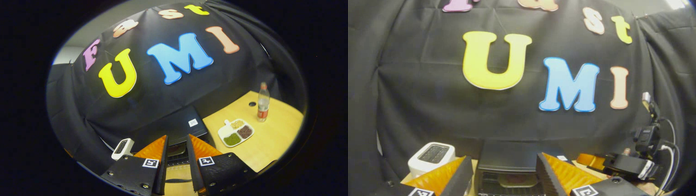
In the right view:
**Question:** Is the electric oven near (512, 160) further back in the scene than point (402, 117)? Answer yes or no.
**Answer:** No.

**Question:** What is the distance between the camera and point (571, 46)?
**Answer:** 75.4 centimetres.

**Question:** How far does point (533, 133) lie from the point of view of this shot?
**Answer:** 74.5 centimetres.

**Question:** Please tell me the depth of point (487, 108) as seen from the camera.
**Answer:** 69.7 centimetres.

